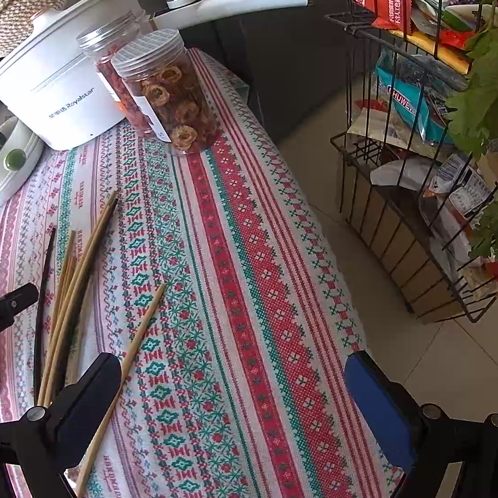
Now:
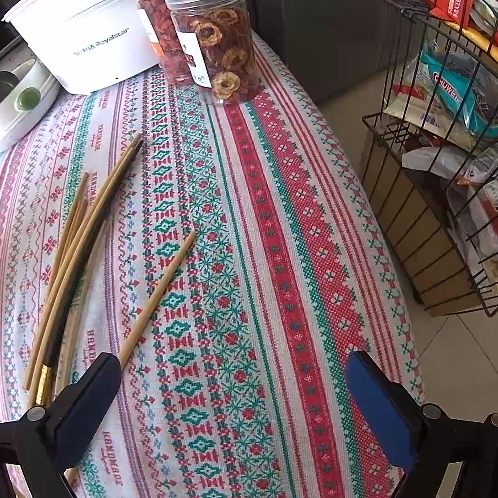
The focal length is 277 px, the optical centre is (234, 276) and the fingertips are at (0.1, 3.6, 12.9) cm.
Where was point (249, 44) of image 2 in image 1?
[198, 95]
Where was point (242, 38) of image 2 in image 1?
[191, 92]
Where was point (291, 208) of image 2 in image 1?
[245, 254]
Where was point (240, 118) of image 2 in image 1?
[201, 168]
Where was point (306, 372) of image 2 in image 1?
[263, 401]
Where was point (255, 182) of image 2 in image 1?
[213, 232]
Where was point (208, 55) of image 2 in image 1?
[161, 113]
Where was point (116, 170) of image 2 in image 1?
[97, 227]
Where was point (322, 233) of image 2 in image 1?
[273, 275]
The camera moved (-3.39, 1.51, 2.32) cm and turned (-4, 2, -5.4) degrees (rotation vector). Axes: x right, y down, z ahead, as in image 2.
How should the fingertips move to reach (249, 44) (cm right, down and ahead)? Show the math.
Same point in image 1: (198, 95)
Lens distortion: too large to triangulate
Depth ≈ 16.3 cm
Right of the camera ≈ 1.2 cm
Down from the camera ≈ -18.6 cm
Offset = (right, down, depth) − fingertips = (1.2, -18.6, 16.3) − (0.1, 3.6, 12.9) = (1.1, -22.2, 3.4) cm
Between the fingers? no
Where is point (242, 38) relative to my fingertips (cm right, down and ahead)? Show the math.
Same point in image 1: (191, 92)
Lens distortion: too large to triangulate
Depth ≈ 15.3 cm
Right of the camera ≈ 0.7 cm
Down from the camera ≈ -18.2 cm
Offset = (right, down, depth) − fingertips = (0.7, -18.2, 15.3) − (0.1, 3.6, 12.9) = (0.6, -21.8, 2.4) cm
Between the fingers? no
